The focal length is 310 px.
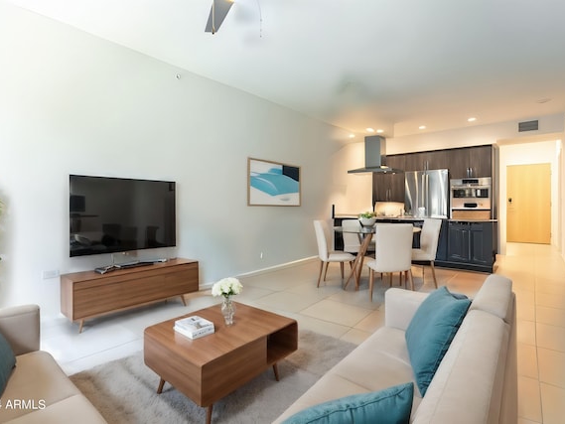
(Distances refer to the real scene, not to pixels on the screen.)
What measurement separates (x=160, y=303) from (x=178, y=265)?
61 cm

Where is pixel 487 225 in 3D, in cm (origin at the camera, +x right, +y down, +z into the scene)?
(372, 25, 551)

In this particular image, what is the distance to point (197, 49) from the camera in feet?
12.1

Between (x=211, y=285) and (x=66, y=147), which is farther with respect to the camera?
(x=211, y=285)

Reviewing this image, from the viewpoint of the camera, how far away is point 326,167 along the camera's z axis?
6847 mm

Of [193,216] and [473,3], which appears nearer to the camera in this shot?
[473,3]

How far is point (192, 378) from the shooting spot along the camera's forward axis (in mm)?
1658

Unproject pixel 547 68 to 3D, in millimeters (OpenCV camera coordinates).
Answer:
(3518, -1909, 4000)

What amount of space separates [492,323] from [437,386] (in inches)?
22.1

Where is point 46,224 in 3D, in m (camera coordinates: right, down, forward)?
(-2.35, 0.13, 3.17)

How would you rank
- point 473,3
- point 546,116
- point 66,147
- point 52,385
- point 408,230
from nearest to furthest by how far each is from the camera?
point 52,385, point 473,3, point 66,147, point 408,230, point 546,116

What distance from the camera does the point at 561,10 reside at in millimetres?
2842

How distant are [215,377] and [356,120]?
5.98 m

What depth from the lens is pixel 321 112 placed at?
6.10m

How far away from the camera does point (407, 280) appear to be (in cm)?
470

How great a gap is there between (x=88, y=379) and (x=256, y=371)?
1216mm

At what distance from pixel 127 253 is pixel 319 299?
241 centimetres

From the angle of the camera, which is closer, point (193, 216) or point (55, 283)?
point (55, 283)

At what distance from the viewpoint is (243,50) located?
146 inches

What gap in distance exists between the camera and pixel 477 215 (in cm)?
663

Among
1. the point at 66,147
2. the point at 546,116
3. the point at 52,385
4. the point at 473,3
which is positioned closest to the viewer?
the point at 52,385

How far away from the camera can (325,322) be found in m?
3.19

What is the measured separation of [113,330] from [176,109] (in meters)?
2.74
